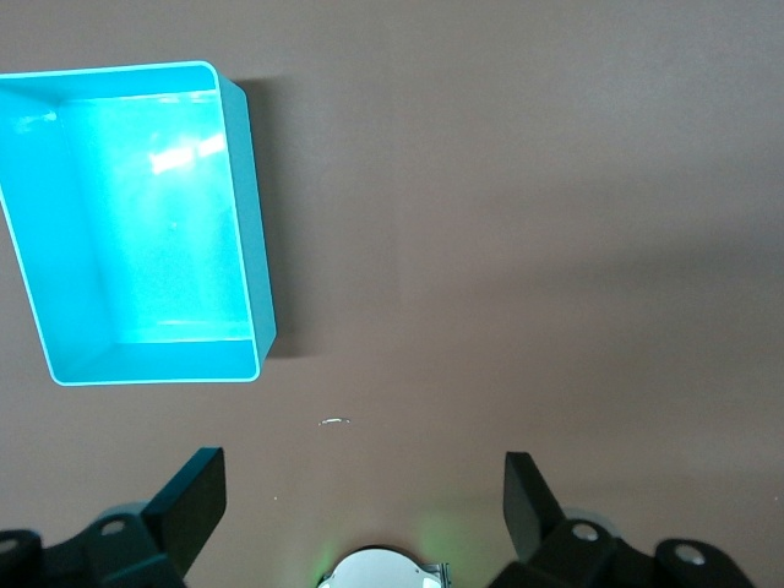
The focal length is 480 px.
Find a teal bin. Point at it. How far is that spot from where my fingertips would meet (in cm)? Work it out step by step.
Where the fingertips would meet: pixel (366, 478), depth ≈ 16.4 cm
Teal bin: pixel (129, 192), depth ≈ 56.8 cm
Ahead = object depth - fingertip depth = 56.8 - 16.4 = 40.4 cm
Right of the fingertips ≈ -31.1 cm
Down from the fingertips ≈ -19.0 cm
Distance = √(ahead² + right² + down²) = √(40.4² + (-31.1)² + (-19.0)²) = 54.4 cm
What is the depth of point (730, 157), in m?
0.526
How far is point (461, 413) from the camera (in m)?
0.631
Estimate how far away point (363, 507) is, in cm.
68.1
